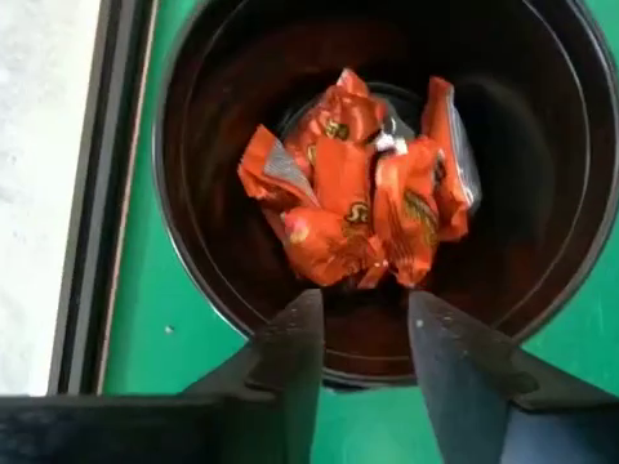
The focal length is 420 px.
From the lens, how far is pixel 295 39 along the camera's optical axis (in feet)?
0.58

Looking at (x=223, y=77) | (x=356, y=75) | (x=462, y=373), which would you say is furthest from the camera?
(x=356, y=75)

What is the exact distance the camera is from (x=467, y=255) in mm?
186

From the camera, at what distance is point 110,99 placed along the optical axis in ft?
0.79

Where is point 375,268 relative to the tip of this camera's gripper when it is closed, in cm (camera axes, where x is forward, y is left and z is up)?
(8.5, -1.5, 0.3)

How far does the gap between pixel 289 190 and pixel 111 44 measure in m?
0.14

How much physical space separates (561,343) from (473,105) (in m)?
0.15

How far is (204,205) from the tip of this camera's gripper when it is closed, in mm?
77

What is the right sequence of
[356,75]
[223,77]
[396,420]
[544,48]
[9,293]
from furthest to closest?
[9,293], [396,420], [356,75], [223,77], [544,48]

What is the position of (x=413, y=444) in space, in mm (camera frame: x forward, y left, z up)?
(246, -63, -128)

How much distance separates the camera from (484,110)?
181mm

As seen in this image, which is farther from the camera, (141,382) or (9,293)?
(9,293)

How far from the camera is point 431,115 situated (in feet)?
0.58

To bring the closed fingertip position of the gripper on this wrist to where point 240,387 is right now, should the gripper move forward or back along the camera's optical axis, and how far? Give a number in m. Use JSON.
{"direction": "back", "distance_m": 0.048}

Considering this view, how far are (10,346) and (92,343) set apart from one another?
116.4 centimetres

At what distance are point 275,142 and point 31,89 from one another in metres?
1.21

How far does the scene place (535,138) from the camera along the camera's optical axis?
15.8 cm

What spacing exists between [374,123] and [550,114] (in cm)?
8.1

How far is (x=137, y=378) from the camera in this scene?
0.849 ft

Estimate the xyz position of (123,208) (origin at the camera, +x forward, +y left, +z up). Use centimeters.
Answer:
(25.3, 11.0, 1.4)

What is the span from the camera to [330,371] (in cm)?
13.1

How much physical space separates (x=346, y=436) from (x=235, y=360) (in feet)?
0.69

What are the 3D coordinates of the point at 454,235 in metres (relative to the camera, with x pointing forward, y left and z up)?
(0.177, -0.062, -0.001)

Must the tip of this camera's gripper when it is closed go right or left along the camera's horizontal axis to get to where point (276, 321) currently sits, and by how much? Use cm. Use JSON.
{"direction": "left", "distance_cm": 2.2}

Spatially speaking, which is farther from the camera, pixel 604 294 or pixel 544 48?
pixel 604 294

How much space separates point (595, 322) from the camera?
9.17 inches

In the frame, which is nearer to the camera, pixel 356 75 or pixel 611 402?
pixel 611 402
